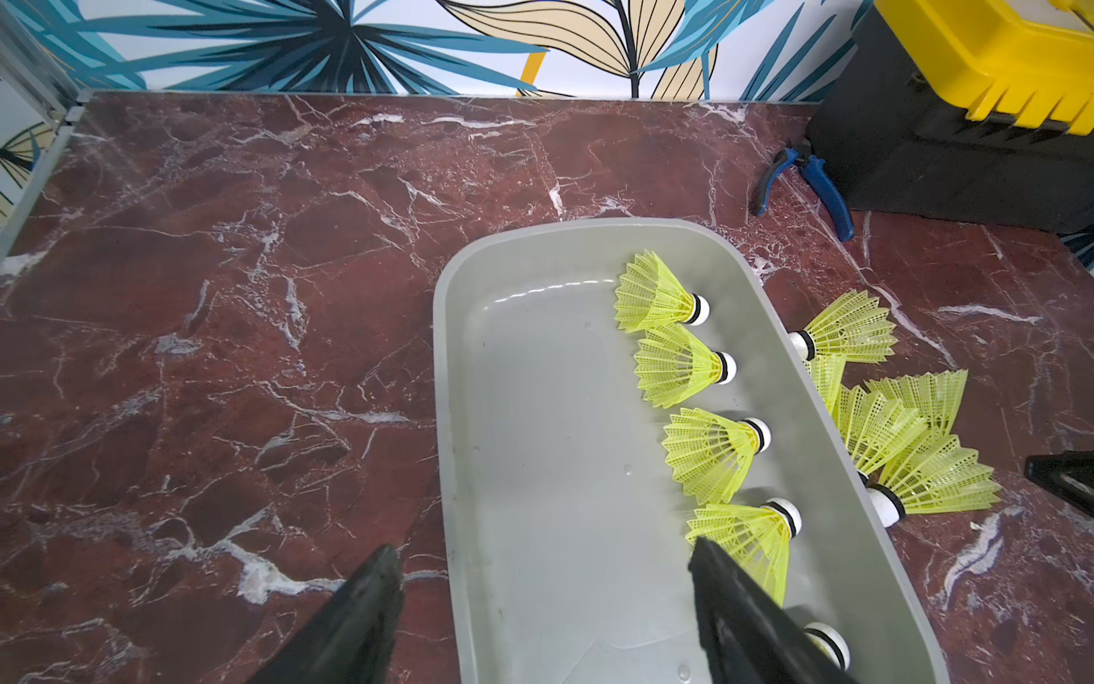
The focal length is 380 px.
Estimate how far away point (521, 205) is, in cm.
39.9
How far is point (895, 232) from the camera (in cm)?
45.4
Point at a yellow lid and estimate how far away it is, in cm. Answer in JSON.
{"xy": [993, 67], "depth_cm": 31.5}
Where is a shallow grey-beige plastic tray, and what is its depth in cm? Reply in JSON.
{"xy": [567, 509], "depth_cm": 27.5}
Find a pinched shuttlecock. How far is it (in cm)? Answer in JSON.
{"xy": [655, 302], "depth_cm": 30.4}
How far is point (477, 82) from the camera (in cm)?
48.4
